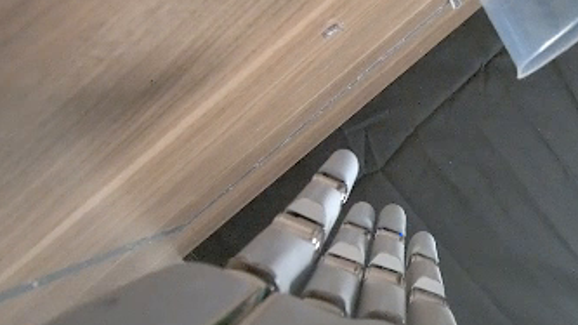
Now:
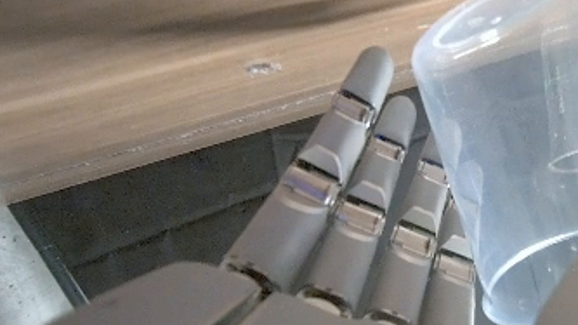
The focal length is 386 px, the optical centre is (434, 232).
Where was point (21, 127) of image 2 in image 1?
[207, 132]
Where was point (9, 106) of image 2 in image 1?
[206, 105]
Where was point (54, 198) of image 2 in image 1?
[209, 244]
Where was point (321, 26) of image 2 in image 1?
out of view
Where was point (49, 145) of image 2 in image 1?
[216, 157]
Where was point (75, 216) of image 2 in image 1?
[227, 252]
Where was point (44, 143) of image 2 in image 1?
[214, 154]
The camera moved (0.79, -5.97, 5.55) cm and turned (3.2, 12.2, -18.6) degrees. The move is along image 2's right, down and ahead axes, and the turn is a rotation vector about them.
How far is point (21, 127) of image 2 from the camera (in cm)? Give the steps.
Same point in image 1: (207, 132)
Lens distortion: small, but non-square pixels can throw off triangulation
Depth by eye ~ 17.4 cm
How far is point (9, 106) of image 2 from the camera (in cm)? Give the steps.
Same point in image 1: (206, 105)
Lens distortion: small, but non-square pixels can throw off triangulation
Depth by eye ~ 14.4 cm
